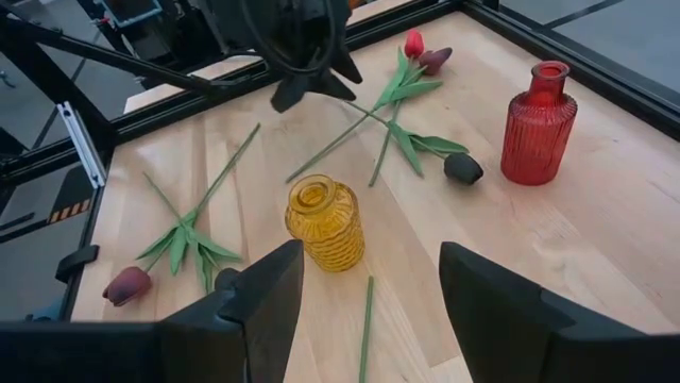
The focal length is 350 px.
fingertips to the green stem near x=369, y=292 under 0.4 m? Reply YES or NO.
Answer:
YES.
What is the red vase near x=542, y=110's position relative to the fingertips, in the tool frame?
Answer:
0.175 m to the right, 0.016 m up, 0.230 m forward.
Should the end effector go left or right so it's aligned with the green leaf near x=177, y=246?
Answer:
Left.
Which way to the yellow ribbed vase near x=322, y=212 from the tool tip, left or right?
Answer:
Left.
After a 0.2 m push forward along its pointing axis, is the end effector still shy of the green leaf near x=177, y=246? Reply YES or NO.
Answer:
YES.
How much does the wrist need to advance for the fingertips to be even with the yellow ribbed vase near x=322, y=212?
Answer:
About 0.185 m.
